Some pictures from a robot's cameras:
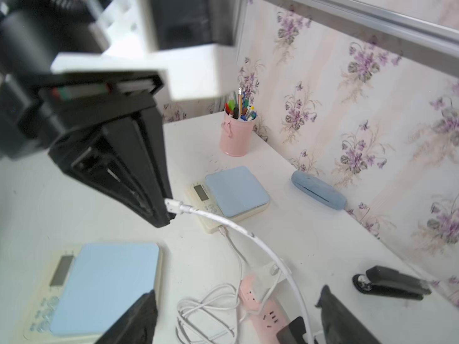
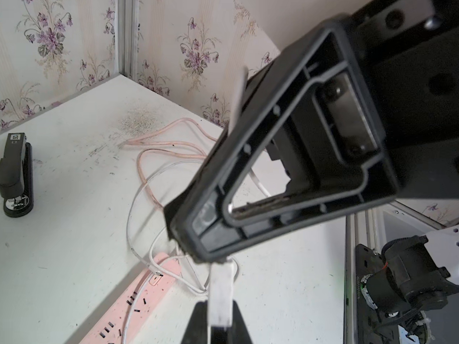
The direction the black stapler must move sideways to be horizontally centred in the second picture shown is right.
